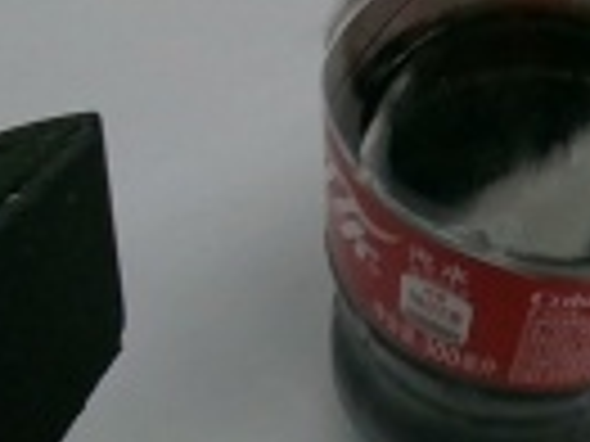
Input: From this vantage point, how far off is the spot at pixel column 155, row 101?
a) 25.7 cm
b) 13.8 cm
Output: a) 25.7 cm
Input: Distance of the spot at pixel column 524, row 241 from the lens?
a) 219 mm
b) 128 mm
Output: b) 128 mm
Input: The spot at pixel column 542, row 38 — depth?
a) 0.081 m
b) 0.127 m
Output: b) 0.127 m
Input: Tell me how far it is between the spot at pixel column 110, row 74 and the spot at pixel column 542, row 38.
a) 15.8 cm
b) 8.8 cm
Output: a) 15.8 cm
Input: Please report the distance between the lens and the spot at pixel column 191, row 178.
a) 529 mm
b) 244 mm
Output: b) 244 mm
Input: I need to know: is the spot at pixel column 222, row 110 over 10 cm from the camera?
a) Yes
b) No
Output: a) Yes
